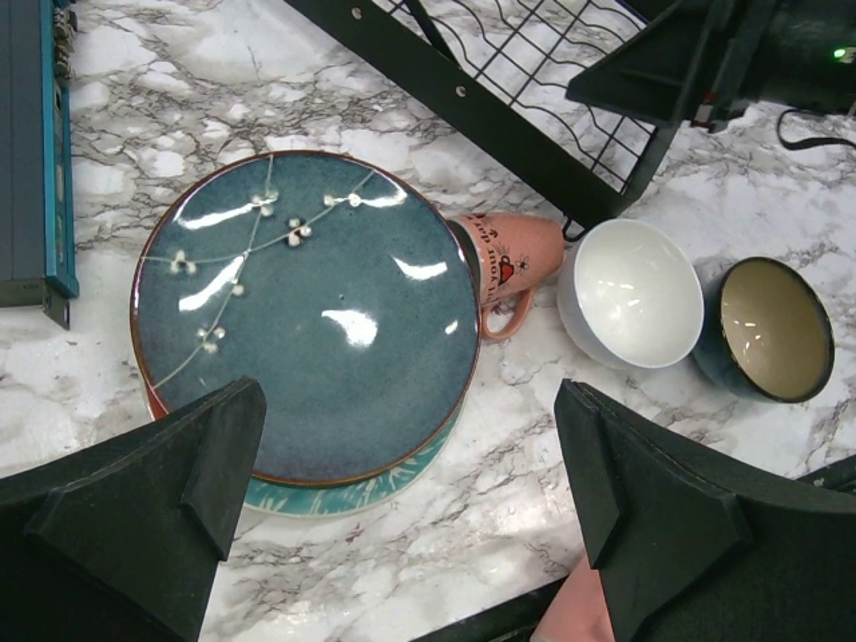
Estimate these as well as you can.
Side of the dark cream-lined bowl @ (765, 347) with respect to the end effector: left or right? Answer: right
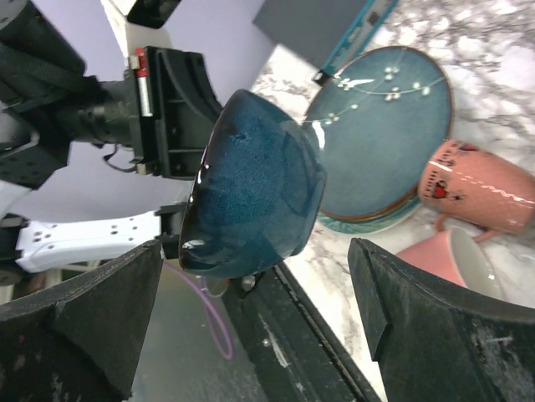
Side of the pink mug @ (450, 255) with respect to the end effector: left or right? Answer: right
